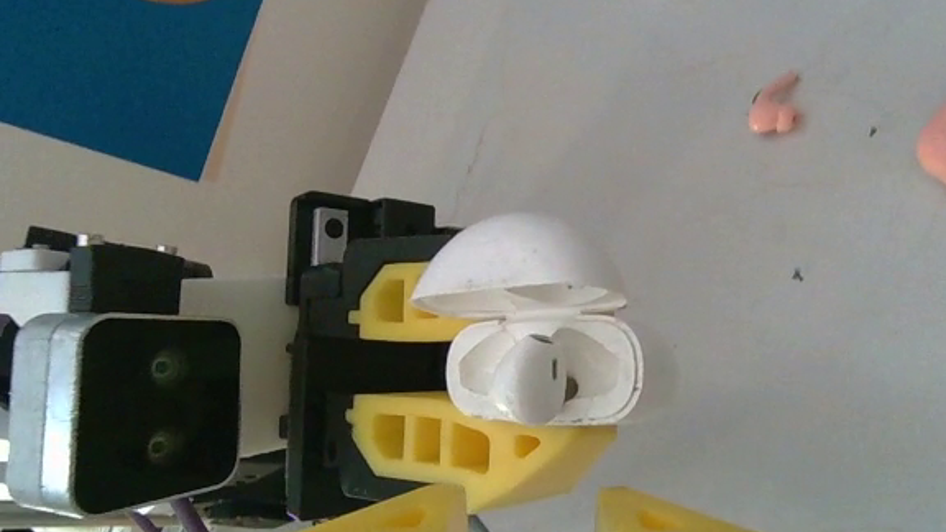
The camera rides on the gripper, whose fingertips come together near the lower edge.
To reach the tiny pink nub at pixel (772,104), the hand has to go right.
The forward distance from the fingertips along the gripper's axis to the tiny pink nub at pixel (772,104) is 9.4 inches.
